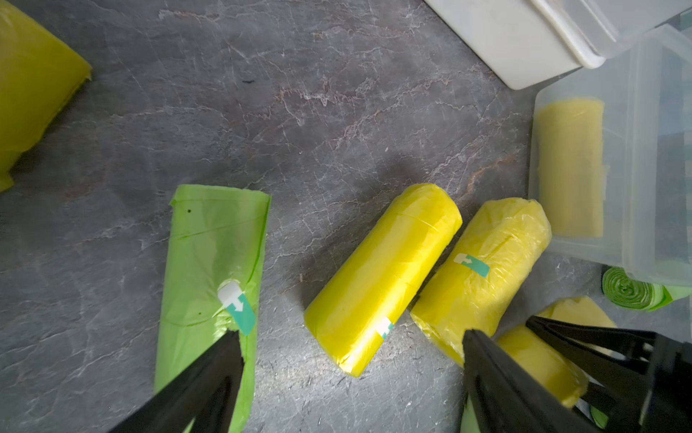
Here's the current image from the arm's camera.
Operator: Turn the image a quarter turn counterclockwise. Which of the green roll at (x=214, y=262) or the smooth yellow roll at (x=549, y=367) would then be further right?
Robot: the smooth yellow roll
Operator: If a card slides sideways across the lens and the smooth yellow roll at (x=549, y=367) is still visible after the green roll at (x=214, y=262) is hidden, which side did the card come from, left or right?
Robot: left
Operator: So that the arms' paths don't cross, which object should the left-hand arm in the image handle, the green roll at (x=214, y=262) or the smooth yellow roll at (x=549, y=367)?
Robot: the green roll
